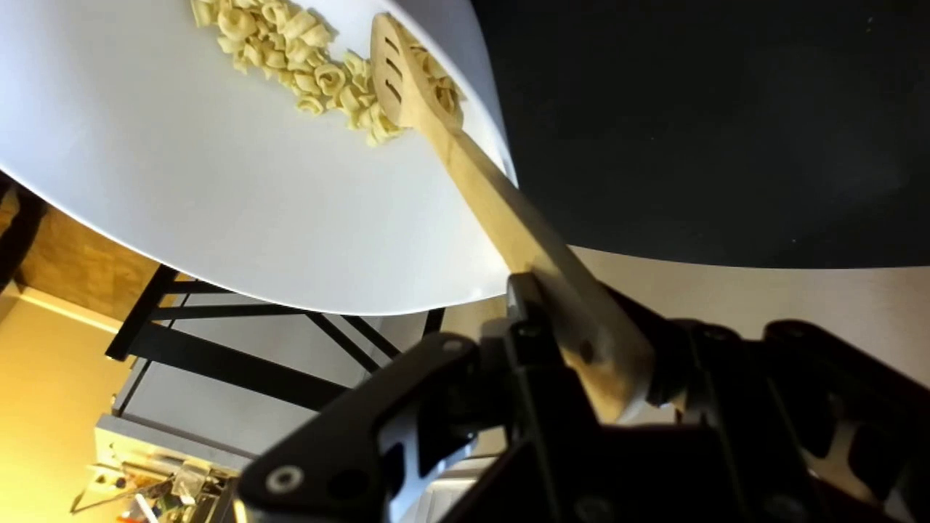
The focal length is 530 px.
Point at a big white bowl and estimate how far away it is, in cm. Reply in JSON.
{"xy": [217, 196], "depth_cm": 37.8}
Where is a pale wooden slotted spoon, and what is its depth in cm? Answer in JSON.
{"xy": [480, 171], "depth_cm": 20.4}
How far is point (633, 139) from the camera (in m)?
0.390
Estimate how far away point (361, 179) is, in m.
0.395
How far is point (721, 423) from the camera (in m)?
0.088
